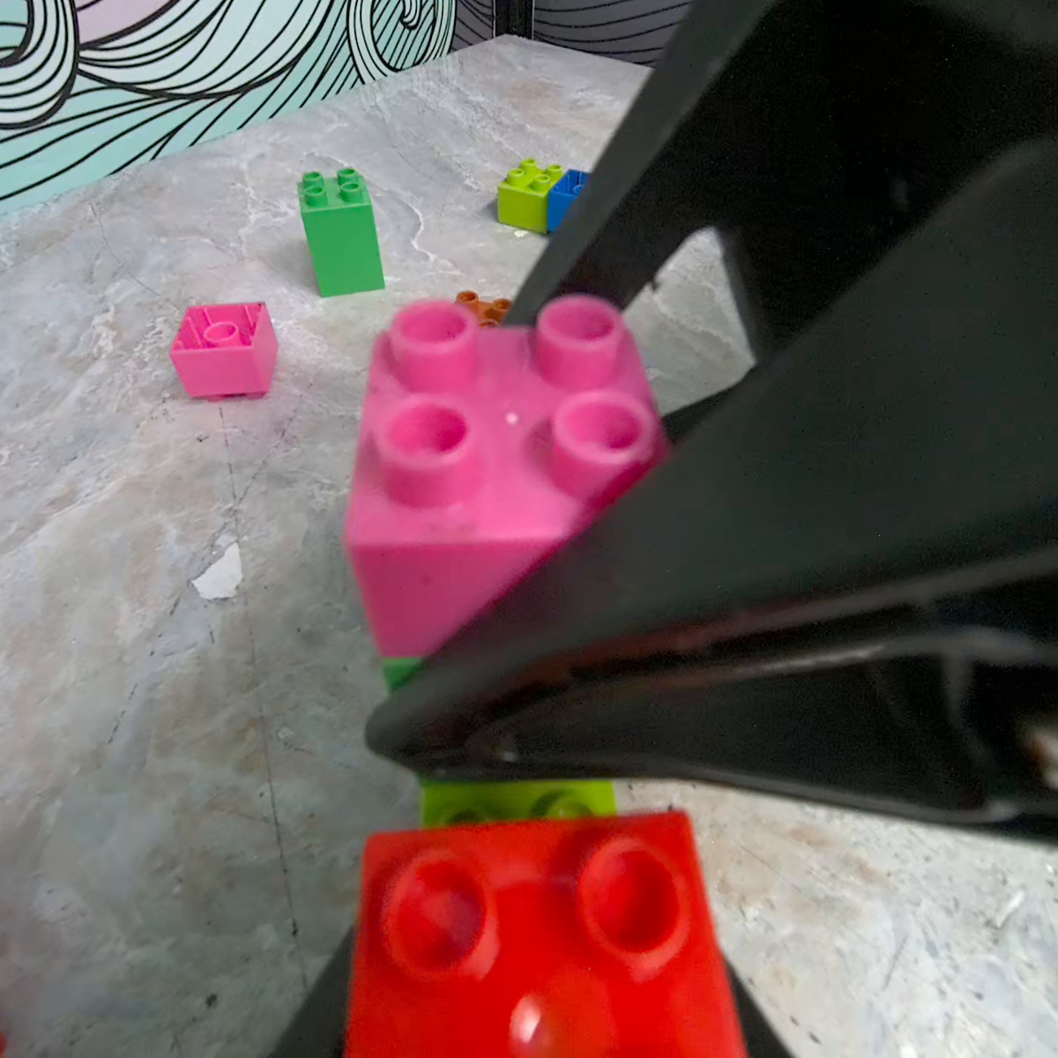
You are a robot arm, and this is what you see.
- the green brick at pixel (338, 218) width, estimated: 3cm
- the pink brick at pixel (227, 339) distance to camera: 24cm
